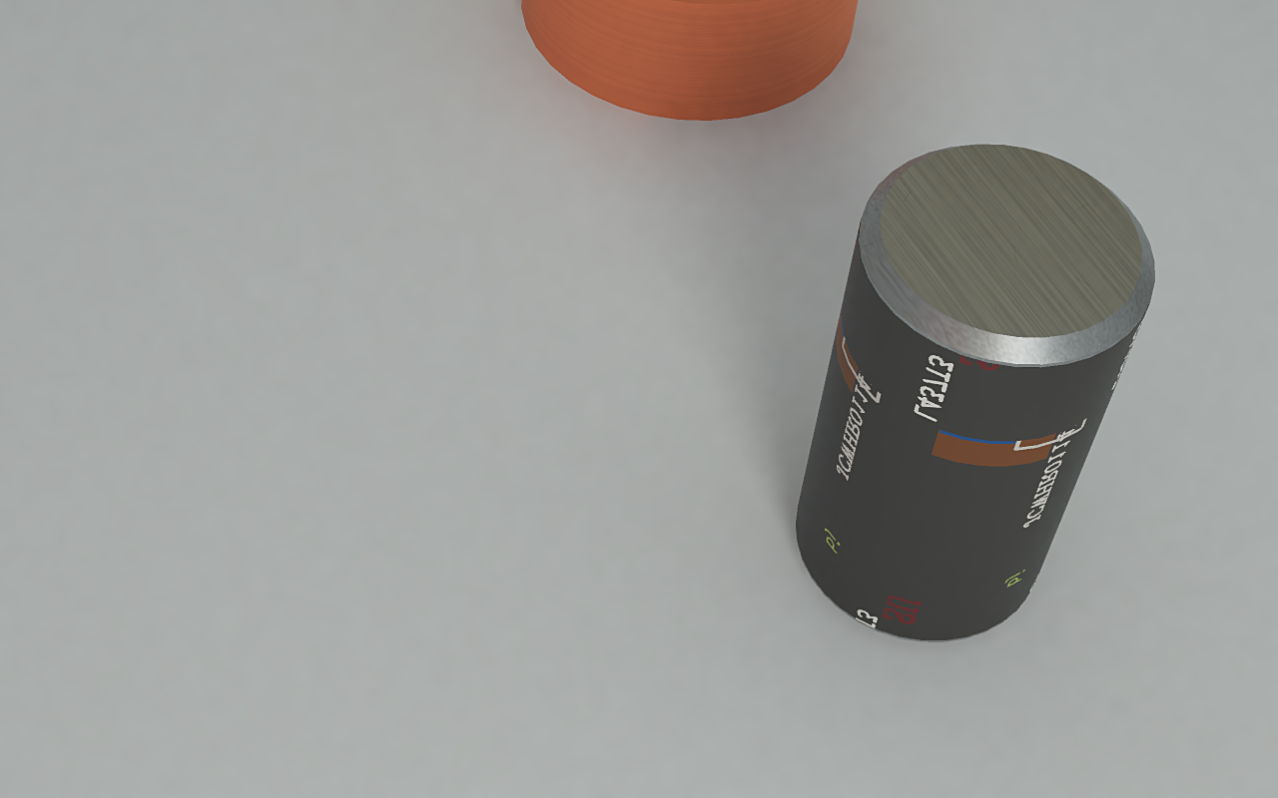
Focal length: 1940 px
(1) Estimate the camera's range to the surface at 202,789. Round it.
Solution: About 47 cm.
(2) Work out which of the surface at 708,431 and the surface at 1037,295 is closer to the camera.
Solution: The surface at 1037,295.
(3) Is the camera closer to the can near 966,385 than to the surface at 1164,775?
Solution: Yes.
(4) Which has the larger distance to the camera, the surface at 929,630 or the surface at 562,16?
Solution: The surface at 562,16.
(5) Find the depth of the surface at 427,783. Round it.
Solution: About 47 cm.
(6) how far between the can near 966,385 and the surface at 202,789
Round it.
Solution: About 21 cm.
